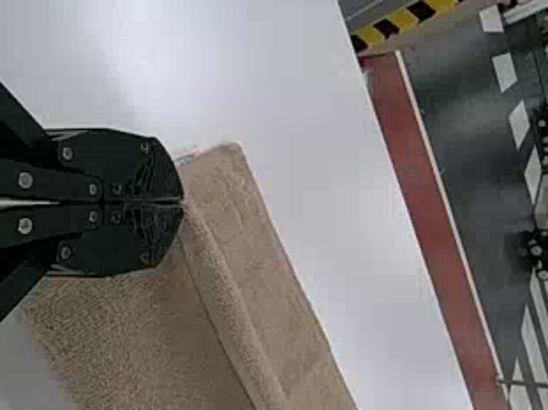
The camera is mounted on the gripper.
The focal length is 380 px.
- Is the towel at 236,222 more than 50 cm from where the picture was taken?
- No
- Is the spot at 25,71 more than 10 cm from where the picture was taken?
- Yes
- Is the spot at 423,166 more than 600 cm from where the picture was taken?
- No
- Is the spot at 353,264 more than 100 cm from where the picture was taken?
- No
- Is the spot at 522,292 more than 190 cm from where the picture was taken?
- Yes
